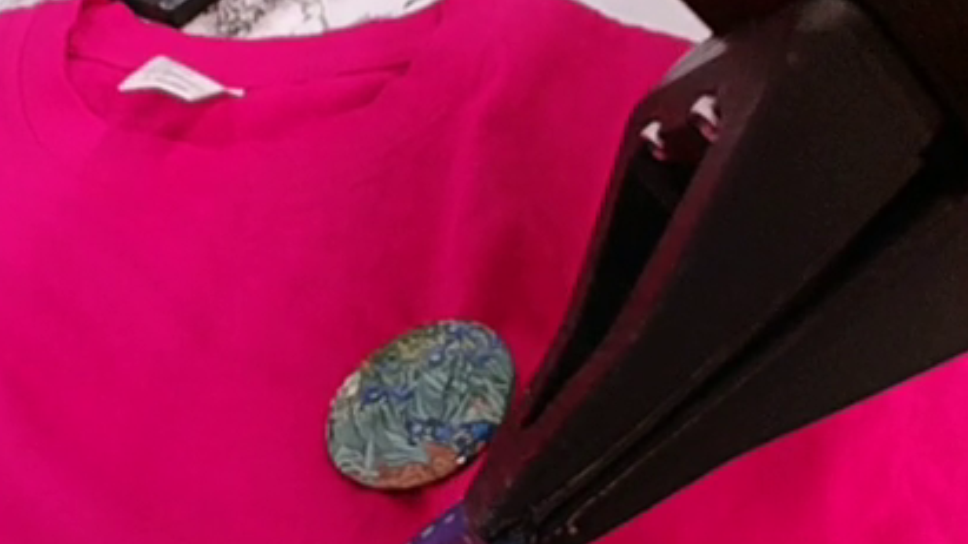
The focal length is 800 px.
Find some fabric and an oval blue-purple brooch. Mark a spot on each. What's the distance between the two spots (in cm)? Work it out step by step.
Fabric: at (60, 312), depth ≈ 19.4 cm
Oval blue-purple brooch: at (415, 413), depth ≈ 16.9 cm
Offset across the image ≈ 10.1 cm
Depth offset = 19.4 - 16.9 = 2.5 cm
Total distance = √(offset across the image² + depth offset²) = √(10.1² + 2.5²) = 10.4 cm
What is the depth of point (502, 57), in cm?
24.2
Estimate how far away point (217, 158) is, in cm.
22.0
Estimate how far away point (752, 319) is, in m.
0.088
